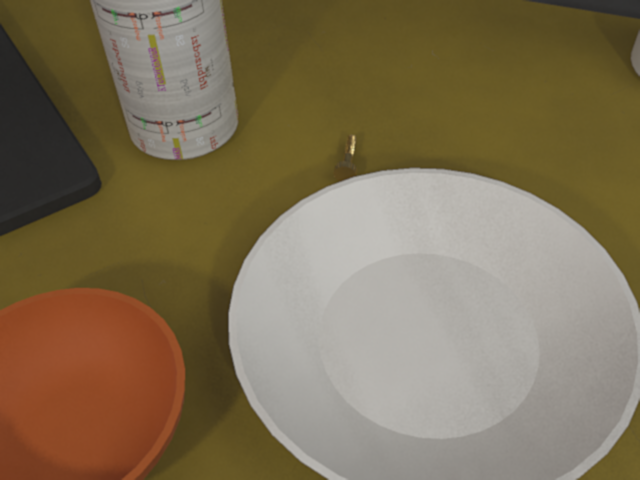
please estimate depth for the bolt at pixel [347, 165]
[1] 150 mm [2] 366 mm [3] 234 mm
[2] 366 mm
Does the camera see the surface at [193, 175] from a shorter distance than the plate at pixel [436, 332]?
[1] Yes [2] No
[2] No
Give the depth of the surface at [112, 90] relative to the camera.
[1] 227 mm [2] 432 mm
[2] 432 mm
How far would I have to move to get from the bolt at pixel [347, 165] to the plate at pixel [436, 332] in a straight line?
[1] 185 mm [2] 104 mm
[2] 104 mm
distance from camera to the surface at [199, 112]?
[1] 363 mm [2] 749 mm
[1] 363 mm
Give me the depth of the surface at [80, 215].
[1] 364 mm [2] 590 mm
[1] 364 mm
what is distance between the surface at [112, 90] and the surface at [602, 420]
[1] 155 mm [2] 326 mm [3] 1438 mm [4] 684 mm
[2] 326 mm
